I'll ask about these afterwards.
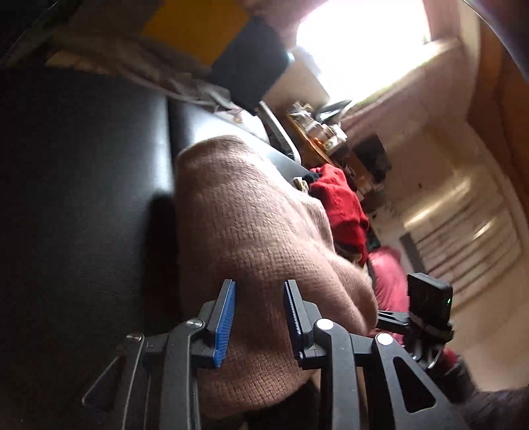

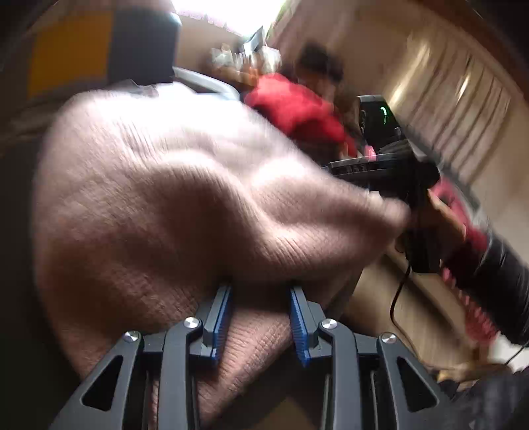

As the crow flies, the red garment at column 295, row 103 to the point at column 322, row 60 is 211.7 cm.
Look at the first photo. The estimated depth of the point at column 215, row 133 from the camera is 38.9 cm.
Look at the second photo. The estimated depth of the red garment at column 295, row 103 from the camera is 39.7 cm.
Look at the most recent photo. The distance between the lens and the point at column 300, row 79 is 155.9 cm.
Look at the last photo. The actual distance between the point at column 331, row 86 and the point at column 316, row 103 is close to 179.9 cm.
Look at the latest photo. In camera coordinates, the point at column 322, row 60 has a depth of 163.0 cm.
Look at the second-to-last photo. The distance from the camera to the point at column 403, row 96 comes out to 125.6 cm.
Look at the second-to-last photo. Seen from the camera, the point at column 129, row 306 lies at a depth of 13.3 cm.
